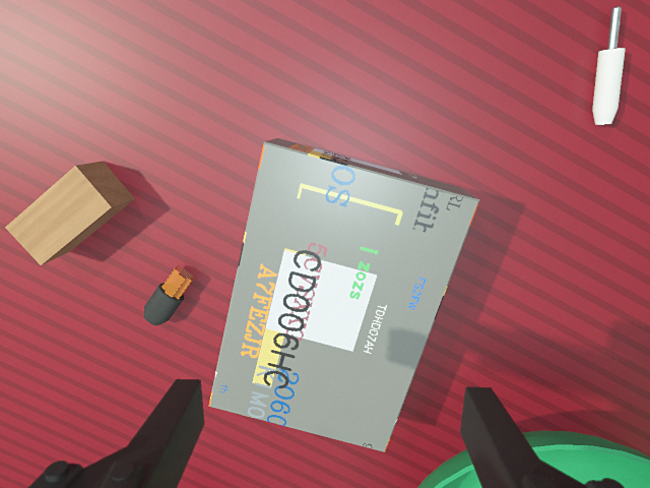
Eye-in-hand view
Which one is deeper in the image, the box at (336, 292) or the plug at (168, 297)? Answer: Looks like the plug.
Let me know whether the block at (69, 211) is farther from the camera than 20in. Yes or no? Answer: No.
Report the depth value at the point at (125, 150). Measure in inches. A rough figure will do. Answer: It's 9in away.
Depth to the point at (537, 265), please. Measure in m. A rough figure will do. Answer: The camera is 0.23m from the point at (537, 265).
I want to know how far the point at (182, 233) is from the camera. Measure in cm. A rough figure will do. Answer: I'd estimate 24cm.
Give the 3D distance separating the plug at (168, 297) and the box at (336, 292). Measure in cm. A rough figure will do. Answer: It comes to 10cm.
